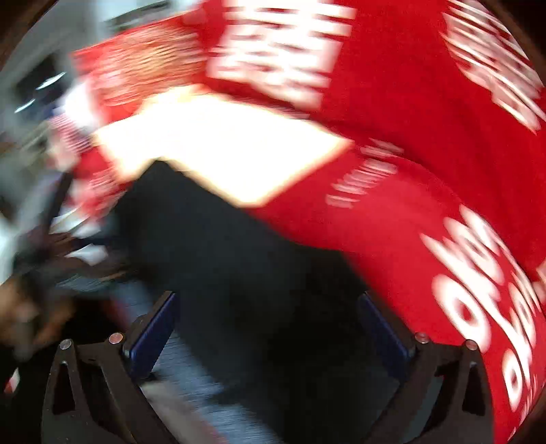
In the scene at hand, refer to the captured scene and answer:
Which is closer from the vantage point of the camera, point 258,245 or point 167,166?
point 258,245

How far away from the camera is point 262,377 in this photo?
0.550ft

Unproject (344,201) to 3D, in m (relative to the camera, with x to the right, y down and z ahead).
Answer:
(0.125, -0.053, 0.319)

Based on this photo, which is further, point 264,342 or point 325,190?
point 325,190

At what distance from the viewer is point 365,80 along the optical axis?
0.28m

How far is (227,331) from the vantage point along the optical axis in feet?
0.64

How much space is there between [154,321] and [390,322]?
0.11 m

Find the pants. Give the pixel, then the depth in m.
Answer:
[246,273], 0.225 m

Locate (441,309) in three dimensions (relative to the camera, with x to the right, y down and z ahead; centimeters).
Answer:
(22.1, 9.4, 18.6)

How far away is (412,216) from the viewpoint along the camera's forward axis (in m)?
0.28

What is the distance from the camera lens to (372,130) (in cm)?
33.5

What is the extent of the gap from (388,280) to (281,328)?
14.1 centimetres

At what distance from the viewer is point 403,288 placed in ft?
0.70

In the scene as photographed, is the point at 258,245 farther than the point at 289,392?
Yes

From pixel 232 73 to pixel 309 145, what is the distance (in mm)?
374

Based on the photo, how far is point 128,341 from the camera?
64 millimetres

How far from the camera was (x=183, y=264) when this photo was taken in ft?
0.77

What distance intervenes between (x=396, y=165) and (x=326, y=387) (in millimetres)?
392
